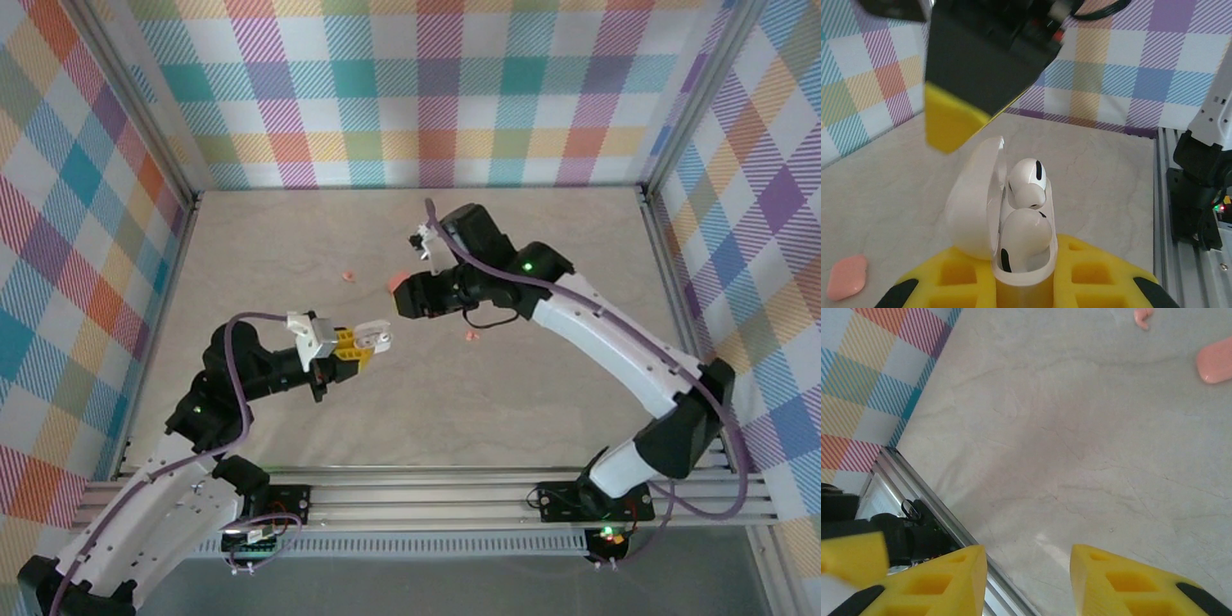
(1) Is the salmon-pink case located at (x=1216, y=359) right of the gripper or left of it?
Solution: Right.
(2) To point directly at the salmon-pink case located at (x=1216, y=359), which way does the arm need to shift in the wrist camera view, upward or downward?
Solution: Up.
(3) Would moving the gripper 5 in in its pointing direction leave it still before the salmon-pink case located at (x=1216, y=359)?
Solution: Yes.
